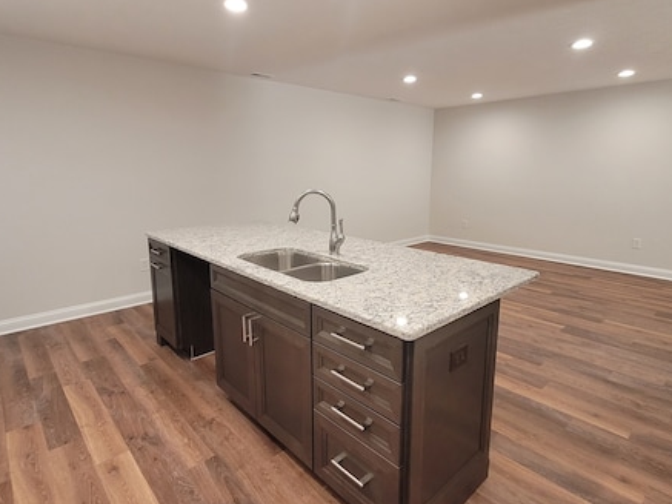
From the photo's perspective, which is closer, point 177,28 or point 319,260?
point 319,260

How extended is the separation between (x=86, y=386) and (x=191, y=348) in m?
0.66

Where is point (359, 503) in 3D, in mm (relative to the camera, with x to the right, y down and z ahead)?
(85, 954, 1549)

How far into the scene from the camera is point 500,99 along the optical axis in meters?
5.89

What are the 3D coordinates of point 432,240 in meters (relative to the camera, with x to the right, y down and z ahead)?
(1.72, -0.21, 7.23)

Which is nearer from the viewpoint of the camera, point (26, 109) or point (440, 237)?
point (26, 109)

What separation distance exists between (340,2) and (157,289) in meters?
2.31

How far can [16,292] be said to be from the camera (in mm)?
3261

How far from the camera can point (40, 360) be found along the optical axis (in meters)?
2.82

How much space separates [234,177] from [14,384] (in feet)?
8.90

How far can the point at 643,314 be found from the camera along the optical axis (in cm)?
381

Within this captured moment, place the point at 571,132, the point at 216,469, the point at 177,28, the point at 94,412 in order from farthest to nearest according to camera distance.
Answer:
the point at 571,132, the point at 177,28, the point at 94,412, the point at 216,469

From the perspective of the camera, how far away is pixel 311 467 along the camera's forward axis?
1.76 m

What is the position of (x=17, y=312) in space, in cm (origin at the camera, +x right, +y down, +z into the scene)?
(-266, 51, 328)

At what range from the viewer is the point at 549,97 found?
5.57 m

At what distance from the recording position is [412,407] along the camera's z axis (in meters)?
1.34

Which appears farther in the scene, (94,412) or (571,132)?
(571,132)

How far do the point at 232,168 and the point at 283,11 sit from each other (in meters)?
2.12

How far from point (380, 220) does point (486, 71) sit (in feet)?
9.06

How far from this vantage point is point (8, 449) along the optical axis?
77.1 inches

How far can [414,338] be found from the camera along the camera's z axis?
123 cm

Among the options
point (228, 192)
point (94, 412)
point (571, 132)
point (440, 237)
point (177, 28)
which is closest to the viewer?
point (94, 412)

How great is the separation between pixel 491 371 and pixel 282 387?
92 cm
